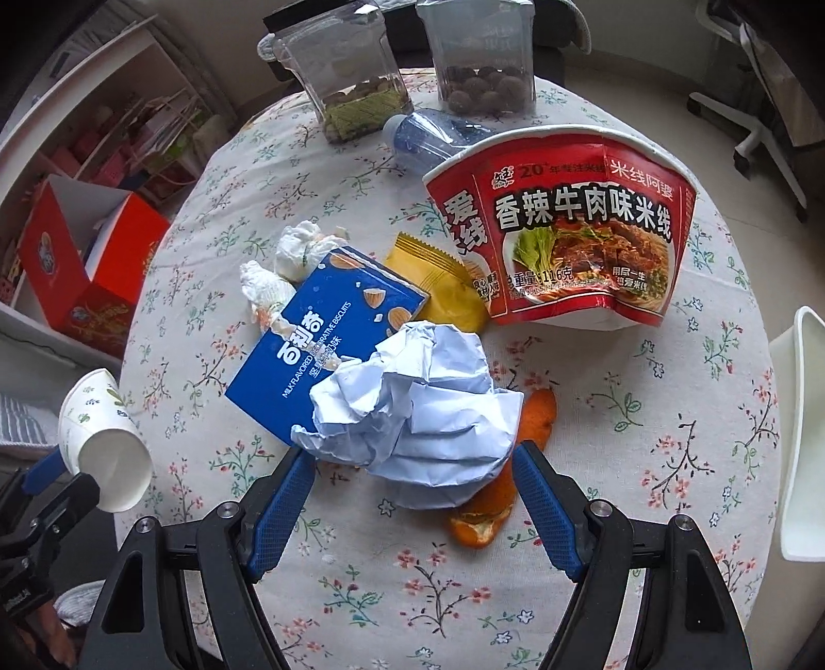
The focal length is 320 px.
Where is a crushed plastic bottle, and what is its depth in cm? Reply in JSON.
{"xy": [428, 137], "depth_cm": 17.6}
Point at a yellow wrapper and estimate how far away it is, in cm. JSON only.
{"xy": [439, 289], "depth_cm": 17.8}
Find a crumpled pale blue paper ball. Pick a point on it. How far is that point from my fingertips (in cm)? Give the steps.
Where the fingertips would meet: pixel (417, 449), depth ≈ 12.9 cm
Crumpled pale blue paper ball: pixel (413, 413), depth ≈ 12.0 cm
Forward = object depth − fingertip depth = 12.0 − 12.9 = -0.9 cm
Right of the fingertips ≈ -0.2 cm
Down from the fingertips ≈ -1.7 cm
Straight-line distance = √(forward² + right² + down²) = √((-0.9)² + (-0.2)² + (-1.7)²) = 1.9 cm
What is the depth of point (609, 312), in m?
0.11
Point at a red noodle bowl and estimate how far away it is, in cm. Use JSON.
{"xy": [567, 232], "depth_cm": 11.1}
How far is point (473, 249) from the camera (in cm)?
14.9
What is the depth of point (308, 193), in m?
0.24
